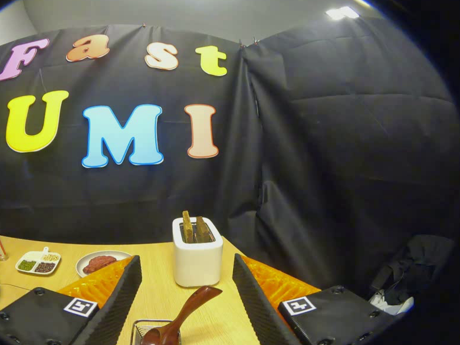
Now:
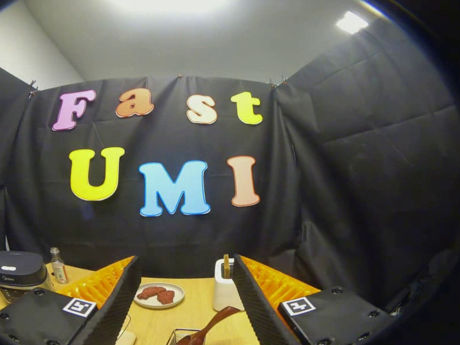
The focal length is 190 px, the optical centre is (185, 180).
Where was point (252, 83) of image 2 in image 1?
[221, 40]
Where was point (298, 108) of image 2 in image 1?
[267, 66]
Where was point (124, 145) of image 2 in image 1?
[69, 89]
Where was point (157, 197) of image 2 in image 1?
[102, 144]
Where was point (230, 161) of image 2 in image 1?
[187, 109]
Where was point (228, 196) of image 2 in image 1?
[184, 146]
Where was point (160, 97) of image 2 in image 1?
[118, 43]
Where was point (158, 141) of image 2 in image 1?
[109, 84]
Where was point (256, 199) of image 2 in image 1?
[214, 151]
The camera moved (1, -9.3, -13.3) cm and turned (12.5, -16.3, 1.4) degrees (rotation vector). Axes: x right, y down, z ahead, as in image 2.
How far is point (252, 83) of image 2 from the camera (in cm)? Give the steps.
Match in image 1: (221, 40)
Lens distortion: too large to triangulate
Depth ≈ 130.7 cm
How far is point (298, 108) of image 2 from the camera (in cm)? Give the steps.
Match in image 1: (267, 66)
Lens distortion: too large to triangulate
Depth ≈ 102.1 cm
